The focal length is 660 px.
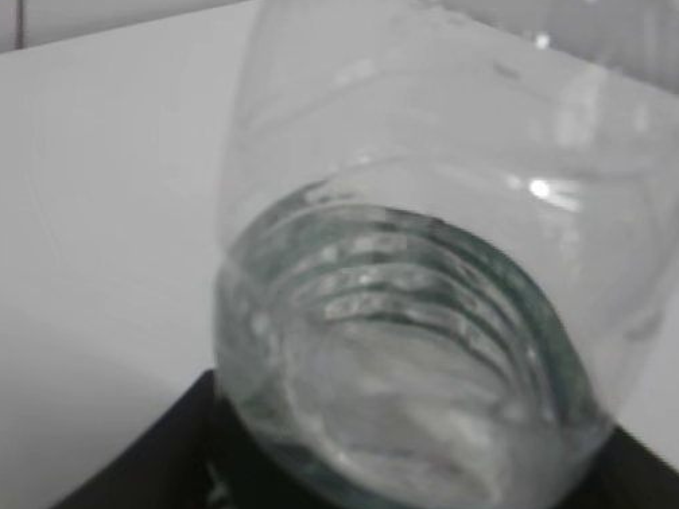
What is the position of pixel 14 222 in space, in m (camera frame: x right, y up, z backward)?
(-0.105, 0.010, -0.220)

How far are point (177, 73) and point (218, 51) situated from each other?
0.047 metres

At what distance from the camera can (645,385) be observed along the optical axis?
0.228 m

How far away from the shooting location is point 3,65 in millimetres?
311

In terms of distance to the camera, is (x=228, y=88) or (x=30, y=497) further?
(x=228, y=88)

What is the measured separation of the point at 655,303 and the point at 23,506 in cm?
24.1

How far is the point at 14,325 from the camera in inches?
7.28

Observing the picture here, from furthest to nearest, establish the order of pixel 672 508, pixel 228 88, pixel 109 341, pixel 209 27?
1. pixel 209 27
2. pixel 228 88
3. pixel 109 341
4. pixel 672 508

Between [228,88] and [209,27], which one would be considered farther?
[209,27]

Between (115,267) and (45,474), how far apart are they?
0.076 metres

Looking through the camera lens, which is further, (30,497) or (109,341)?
(109,341)

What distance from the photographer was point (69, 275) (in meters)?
0.206

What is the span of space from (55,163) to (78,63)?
0.098 meters

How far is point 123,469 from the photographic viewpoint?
87mm

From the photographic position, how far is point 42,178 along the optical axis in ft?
0.803

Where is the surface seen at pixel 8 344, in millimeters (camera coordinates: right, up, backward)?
(-86, -23, -179)

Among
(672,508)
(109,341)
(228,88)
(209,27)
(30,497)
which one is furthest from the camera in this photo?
(209,27)

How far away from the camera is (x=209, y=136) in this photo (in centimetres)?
29.8

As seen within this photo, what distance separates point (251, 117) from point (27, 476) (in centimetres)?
21.9

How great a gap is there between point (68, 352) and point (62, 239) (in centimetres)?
5.2

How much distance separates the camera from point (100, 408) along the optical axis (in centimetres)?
16.8

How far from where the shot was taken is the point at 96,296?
200 mm

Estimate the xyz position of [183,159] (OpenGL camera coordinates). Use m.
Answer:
(-0.065, 0.040, -0.277)
